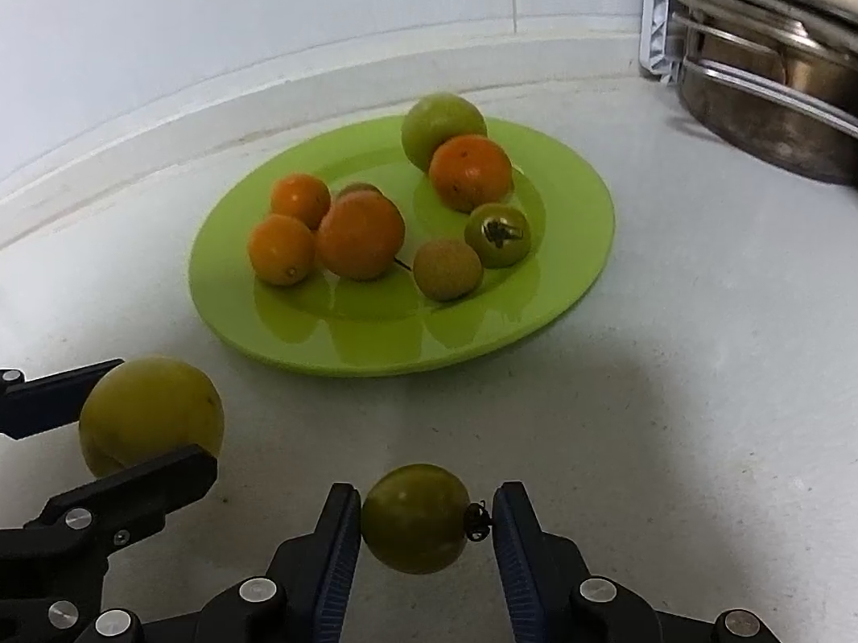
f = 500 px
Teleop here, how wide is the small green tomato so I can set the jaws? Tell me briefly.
The span of the small green tomato from edge to edge is 1.1 in.
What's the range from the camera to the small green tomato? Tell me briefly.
The small green tomato lies at roughly 4.5 in from the camera.
